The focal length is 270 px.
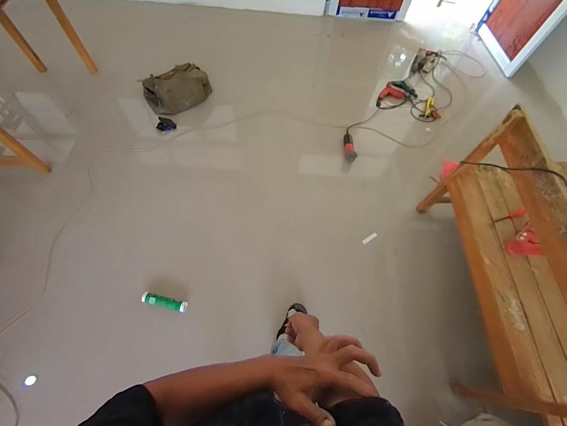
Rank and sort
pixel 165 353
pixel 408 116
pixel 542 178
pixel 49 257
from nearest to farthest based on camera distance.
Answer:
pixel 542 178 < pixel 165 353 < pixel 49 257 < pixel 408 116

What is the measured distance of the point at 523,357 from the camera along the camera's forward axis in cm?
102.0

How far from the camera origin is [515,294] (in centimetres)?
111.3

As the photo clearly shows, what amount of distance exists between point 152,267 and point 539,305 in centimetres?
177.3

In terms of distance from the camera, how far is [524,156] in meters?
1.044

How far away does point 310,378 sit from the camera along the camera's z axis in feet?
1.290

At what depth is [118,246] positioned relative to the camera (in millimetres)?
1508

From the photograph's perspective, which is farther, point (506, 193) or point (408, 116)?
point (408, 116)

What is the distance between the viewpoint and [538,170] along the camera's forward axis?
982 millimetres

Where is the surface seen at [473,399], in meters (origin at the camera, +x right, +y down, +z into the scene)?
(0.891, 0.877, 1.263)

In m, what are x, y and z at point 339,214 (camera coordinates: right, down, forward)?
(0.362, 0.007, 1.724)

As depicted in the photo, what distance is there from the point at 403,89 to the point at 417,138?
0.431 m

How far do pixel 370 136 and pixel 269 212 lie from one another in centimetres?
124.0

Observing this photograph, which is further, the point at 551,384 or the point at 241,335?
the point at 241,335

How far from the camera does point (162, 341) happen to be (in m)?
1.324

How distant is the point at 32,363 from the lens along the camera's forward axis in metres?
1.262

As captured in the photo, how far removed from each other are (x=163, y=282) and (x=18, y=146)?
119.0cm

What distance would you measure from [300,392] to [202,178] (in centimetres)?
178.9

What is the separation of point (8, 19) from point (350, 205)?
2594 millimetres

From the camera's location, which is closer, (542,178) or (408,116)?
(542,178)

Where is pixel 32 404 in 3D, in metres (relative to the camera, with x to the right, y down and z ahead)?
(-1.161, 0.887, 1.244)

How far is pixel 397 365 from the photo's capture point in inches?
67.13

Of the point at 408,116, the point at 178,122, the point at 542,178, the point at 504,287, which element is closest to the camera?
the point at 542,178
